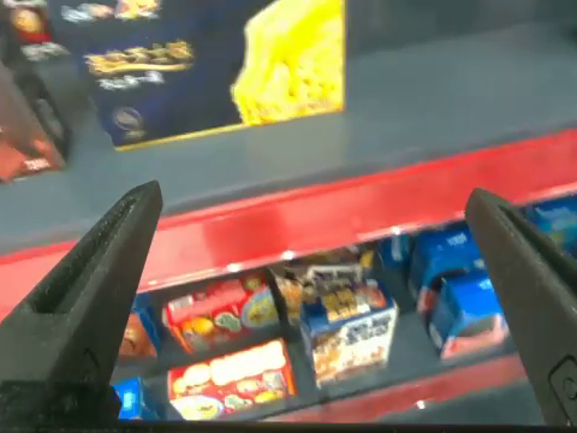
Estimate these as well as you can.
| camera-to-point (464, 149) distance | 0.246 m |
| point (505, 187) ↔ point (464, 149) distance | 0.039 m |
| farthest of point (233, 398) and point (440, 85) | Point (233, 398) |
| camera-to-point (505, 187) distance | 0.256 m |
